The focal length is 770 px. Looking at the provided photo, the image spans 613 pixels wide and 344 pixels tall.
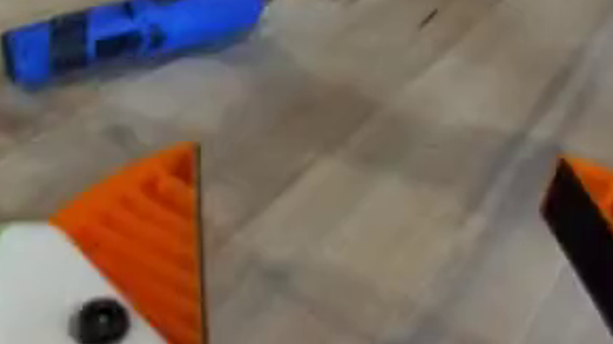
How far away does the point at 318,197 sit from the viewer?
45.7 cm

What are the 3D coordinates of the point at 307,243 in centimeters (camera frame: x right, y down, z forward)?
(0.0, 3.9, 42.4)

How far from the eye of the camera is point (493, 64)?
630 millimetres

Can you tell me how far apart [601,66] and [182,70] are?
0.347 meters

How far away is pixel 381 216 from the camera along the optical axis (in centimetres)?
45.5

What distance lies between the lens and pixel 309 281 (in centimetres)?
40.4

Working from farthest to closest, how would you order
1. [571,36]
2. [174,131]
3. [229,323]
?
1. [571,36]
2. [174,131]
3. [229,323]

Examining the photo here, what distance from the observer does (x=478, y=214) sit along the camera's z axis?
0.477 meters

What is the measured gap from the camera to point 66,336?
0.365ft

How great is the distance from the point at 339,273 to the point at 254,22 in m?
0.240

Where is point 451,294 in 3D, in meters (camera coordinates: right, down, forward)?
(0.074, 0.063, 0.420)

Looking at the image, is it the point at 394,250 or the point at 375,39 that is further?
the point at 375,39

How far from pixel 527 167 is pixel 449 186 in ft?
0.211

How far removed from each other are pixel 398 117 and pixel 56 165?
0.237m

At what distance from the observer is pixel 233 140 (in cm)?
48.4

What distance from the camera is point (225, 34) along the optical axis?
1.854ft

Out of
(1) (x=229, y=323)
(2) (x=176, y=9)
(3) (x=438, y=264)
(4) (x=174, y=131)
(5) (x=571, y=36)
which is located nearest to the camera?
(1) (x=229, y=323)

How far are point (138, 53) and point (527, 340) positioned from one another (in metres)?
0.299

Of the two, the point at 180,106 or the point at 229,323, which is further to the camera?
the point at 180,106

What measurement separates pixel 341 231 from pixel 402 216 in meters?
0.043

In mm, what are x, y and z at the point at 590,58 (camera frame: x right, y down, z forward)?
(231, -95, 672)

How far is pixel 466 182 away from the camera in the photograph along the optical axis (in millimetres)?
499
